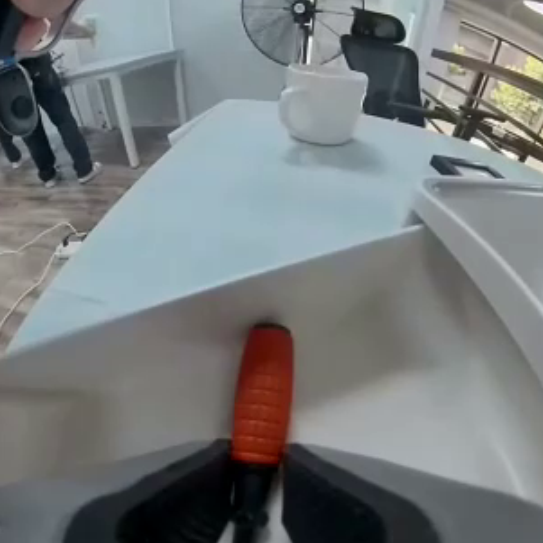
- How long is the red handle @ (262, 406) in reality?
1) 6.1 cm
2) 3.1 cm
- 1
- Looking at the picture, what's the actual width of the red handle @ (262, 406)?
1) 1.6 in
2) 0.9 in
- 2
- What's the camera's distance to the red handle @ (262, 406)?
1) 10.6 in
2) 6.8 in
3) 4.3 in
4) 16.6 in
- 3
